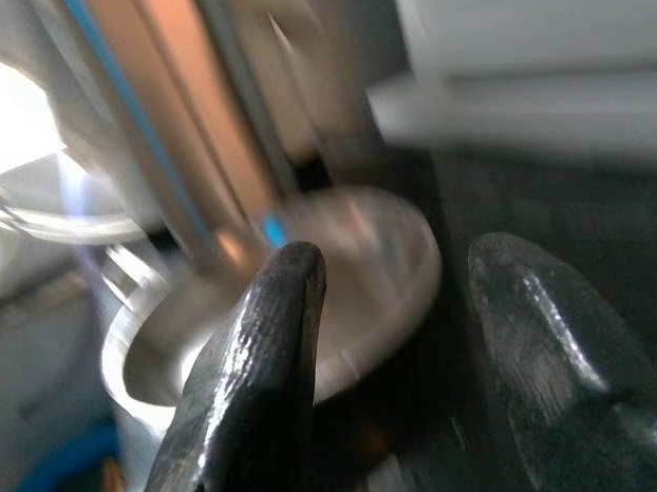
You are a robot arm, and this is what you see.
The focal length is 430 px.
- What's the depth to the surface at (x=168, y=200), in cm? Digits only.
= 29.8
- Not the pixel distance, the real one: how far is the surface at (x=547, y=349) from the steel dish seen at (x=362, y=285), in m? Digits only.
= 0.164
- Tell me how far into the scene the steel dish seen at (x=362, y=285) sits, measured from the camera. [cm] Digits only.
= 22.7
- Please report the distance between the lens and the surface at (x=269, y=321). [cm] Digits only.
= 6.4
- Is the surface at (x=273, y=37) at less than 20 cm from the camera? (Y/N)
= N.
